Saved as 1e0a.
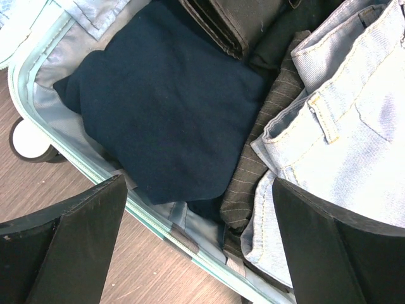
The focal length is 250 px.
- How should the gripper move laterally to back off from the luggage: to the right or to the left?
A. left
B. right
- B
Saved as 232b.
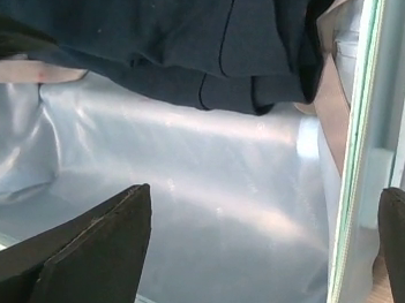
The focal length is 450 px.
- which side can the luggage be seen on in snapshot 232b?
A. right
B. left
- A
